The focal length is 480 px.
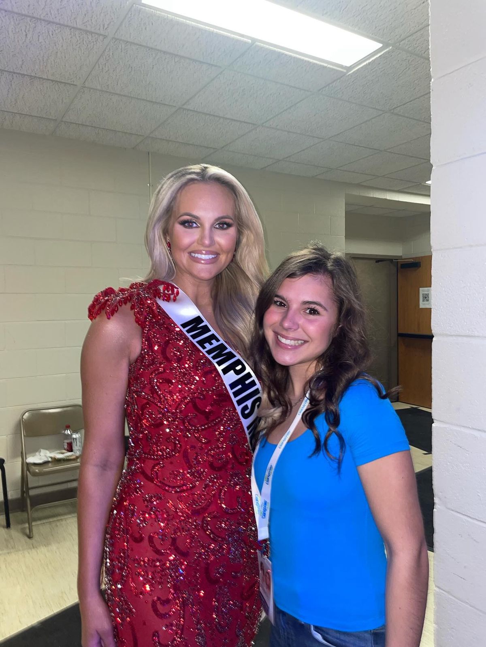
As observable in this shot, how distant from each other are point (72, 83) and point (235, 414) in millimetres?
2373

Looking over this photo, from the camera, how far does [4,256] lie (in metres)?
3.40

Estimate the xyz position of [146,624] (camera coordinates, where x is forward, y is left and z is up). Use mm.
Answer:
(1025, 205, -644)

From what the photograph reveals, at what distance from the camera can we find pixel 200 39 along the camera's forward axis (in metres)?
2.26

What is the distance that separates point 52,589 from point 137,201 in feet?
9.11

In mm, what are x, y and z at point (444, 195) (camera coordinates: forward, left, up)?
(1131, -476, 302)

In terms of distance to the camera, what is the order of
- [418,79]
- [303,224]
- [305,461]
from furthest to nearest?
1. [303,224]
2. [418,79]
3. [305,461]

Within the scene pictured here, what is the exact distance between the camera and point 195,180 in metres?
1.25

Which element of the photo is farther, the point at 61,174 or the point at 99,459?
the point at 61,174

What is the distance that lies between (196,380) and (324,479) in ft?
1.30

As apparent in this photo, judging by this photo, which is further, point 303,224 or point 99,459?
point 303,224

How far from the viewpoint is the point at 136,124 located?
334 cm

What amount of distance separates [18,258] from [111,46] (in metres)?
1.74

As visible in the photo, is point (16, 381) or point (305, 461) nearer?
point (305, 461)

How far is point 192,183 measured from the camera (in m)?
1.25

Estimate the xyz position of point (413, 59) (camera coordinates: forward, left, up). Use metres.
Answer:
(2.47, -0.88, 1.36)

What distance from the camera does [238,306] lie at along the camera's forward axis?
55.2 inches

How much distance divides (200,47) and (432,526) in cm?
309

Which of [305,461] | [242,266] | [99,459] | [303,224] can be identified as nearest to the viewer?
[305,461]

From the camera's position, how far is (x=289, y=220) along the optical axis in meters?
4.71

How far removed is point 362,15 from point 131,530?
2.23m

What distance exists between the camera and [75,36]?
2.21 m

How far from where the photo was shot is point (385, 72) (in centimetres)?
262
